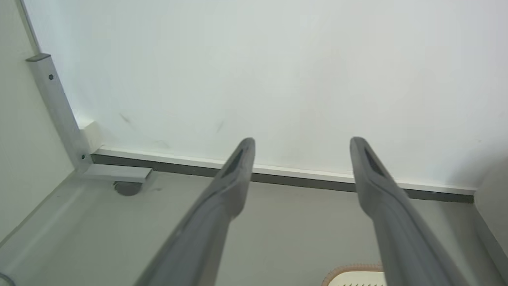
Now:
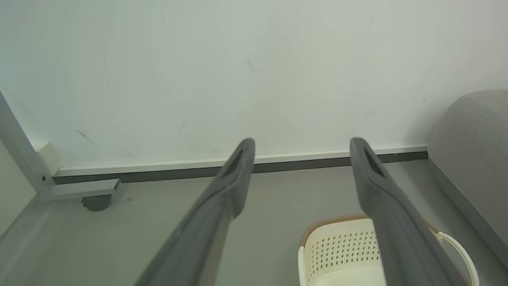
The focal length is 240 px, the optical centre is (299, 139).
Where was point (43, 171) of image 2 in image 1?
[84, 148]
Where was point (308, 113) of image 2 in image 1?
[349, 134]
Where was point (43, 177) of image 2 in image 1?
[83, 156]
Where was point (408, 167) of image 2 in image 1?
[446, 209]
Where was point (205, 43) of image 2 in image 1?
[255, 50]
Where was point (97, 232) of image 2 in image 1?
[122, 218]
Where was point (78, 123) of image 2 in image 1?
[122, 108]
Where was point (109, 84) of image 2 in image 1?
[156, 76]
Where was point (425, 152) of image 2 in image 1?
[471, 196]
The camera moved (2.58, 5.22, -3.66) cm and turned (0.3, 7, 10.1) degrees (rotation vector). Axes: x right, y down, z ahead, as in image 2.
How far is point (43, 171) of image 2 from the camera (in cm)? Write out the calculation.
Match in image 1: (84, 148)
Lens distortion: too large to triangulate
Estimated depth ~ 54.4 cm
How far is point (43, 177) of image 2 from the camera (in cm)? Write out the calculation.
Match in image 1: (83, 156)
Lens distortion: too large to triangulate
Estimated depth ~ 54.8 cm
